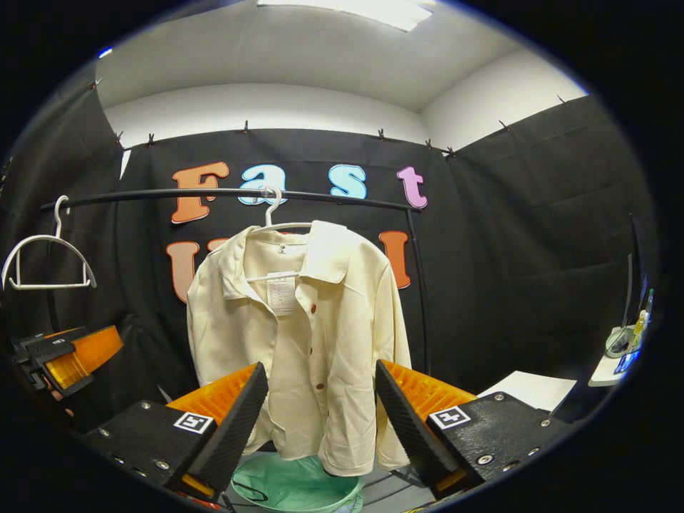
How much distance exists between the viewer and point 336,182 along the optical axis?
1119 mm

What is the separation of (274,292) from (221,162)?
37.39 inches

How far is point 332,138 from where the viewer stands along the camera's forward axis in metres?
1.173

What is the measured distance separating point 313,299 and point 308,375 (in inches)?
7.48

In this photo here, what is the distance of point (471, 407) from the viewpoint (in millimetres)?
67

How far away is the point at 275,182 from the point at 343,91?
210.5 cm

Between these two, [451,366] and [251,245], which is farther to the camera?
[451,366]

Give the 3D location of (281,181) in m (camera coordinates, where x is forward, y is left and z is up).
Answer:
(1.025, 0.288, 0.418)

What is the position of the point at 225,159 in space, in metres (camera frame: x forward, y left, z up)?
(0.962, 0.581, 0.577)

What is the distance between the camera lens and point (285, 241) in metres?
0.447

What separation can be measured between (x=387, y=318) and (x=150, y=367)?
109.8cm

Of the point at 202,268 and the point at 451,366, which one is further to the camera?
the point at 451,366

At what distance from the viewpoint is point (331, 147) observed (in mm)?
1157

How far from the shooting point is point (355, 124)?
1.958 metres

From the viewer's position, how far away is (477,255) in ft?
4.372

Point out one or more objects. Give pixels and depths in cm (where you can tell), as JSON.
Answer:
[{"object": "green hamper", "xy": [293, 484]}, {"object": "cream shirt", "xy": [303, 334], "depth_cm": 40.3}, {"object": "hanger", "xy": [268, 216]}]

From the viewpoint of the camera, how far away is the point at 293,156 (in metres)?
1.073

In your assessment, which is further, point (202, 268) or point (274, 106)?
point (274, 106)
